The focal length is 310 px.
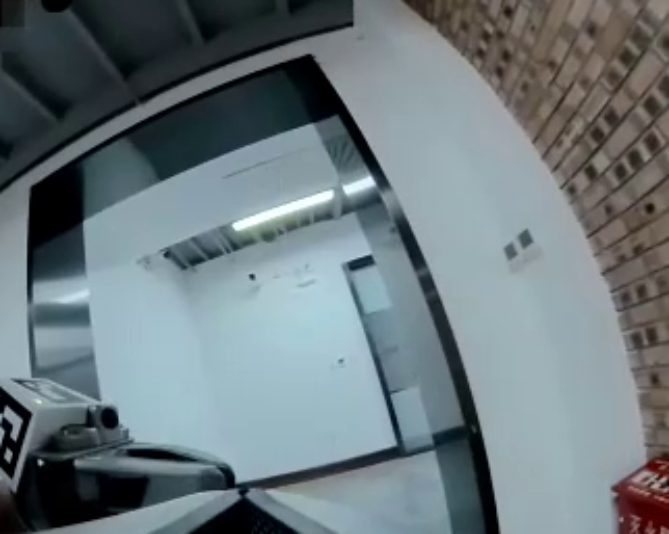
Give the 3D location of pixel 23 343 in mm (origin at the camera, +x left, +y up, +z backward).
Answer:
(1423, -292, -971)

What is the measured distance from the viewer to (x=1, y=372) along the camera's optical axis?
0.91m

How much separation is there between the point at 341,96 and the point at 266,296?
10.484 ft

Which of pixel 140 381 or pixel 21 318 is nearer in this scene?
pixel 21 318

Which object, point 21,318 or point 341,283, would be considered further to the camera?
point 341,283

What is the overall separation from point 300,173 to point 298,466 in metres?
3.34

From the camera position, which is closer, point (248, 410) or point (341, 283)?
point (248, 410)

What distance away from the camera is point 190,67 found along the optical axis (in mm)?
1507

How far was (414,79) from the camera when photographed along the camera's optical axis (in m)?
1.36

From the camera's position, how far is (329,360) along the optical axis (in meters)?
3.92

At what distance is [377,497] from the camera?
94.24 inches

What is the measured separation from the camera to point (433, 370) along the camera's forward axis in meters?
1.13

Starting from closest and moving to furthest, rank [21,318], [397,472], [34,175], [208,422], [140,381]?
[21,318] < [34,175] < [140,381] < [397,472] < [208,422]

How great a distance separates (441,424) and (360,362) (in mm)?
2848

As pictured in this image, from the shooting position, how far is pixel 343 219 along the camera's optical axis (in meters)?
4.64

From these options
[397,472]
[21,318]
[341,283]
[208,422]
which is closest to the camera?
[21,318]

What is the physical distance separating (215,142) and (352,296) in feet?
9.39

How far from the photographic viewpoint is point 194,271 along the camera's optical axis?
4.38 meters

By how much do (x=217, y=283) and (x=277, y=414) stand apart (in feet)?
6.71

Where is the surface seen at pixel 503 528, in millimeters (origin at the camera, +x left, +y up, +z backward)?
(-628, -810, -808)

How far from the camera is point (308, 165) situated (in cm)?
251.8

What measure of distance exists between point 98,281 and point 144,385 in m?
1.01

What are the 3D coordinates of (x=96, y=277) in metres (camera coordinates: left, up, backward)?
(1.930, -0.004, -2.122)
